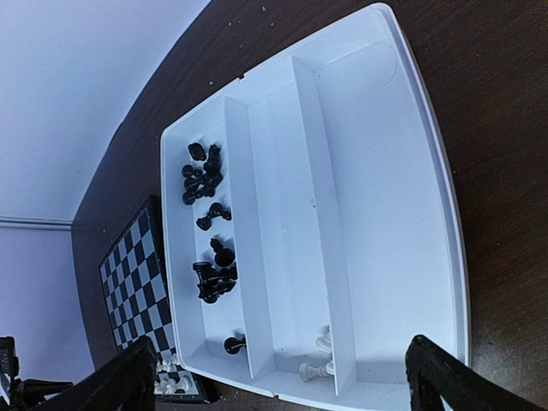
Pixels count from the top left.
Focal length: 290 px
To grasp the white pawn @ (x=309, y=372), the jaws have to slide right.
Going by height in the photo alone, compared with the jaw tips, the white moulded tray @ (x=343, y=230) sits higher.
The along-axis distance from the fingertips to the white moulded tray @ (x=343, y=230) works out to 120 mm.
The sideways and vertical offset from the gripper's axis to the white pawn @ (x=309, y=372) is 23 mm to the right and 118 mm down.
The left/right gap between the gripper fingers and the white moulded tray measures 46 mm to the right.
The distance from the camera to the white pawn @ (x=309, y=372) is 204 mm.
